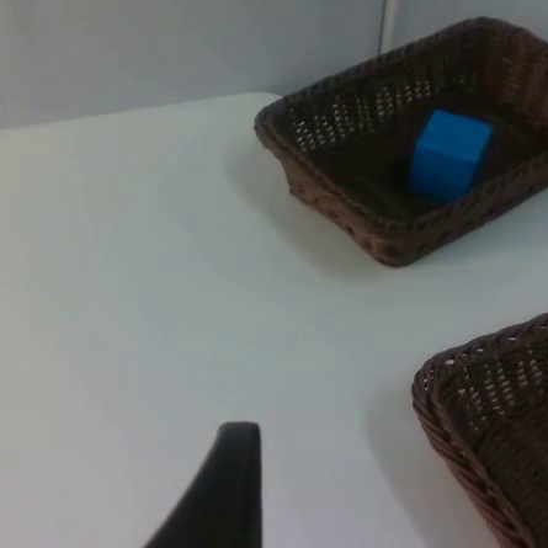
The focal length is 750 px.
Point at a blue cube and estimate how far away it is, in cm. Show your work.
Location: (450, 155)
Edge pixels: (431, 200), (462, 116)
Size in pixels = sqrt((462 - 431)**2 + (200 - 116)**2) = 90 px
Real size ~ 7.2 cm
Distance = focal length * real size / size in pixels = 750 * 7.2 / 90 = 60.0 cm
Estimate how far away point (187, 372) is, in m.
0.537
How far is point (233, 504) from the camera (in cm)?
8.6
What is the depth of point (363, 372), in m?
0.534
